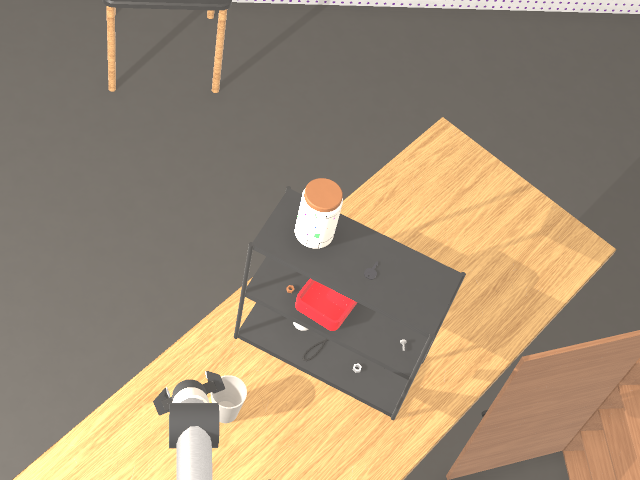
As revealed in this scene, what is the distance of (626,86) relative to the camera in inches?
175.35

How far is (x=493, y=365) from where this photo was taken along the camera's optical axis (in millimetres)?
2800

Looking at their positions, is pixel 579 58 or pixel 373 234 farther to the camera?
pixel 579 58

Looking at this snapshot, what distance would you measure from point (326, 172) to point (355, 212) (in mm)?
1012

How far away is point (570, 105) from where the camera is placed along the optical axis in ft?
14.28

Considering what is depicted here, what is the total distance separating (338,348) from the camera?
2743mm

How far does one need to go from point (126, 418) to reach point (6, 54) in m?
2.00

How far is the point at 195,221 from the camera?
3.80 m

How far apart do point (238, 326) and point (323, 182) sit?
0.54 meters

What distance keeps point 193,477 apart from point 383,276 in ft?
2.31

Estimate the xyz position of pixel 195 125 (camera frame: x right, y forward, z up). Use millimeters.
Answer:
(-455, 4029, 419)

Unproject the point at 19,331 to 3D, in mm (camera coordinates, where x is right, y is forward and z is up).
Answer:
(-948, 3477, -289)

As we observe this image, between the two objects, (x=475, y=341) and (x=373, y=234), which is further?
(x=475, y=341)

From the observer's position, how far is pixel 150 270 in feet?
12.03

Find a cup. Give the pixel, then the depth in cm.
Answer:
(230, 398), 262.5 cm

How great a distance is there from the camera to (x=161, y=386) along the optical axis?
263.8 cm

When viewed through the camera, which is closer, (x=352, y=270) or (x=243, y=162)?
(x=352, y=270)

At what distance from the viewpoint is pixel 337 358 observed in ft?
8.95
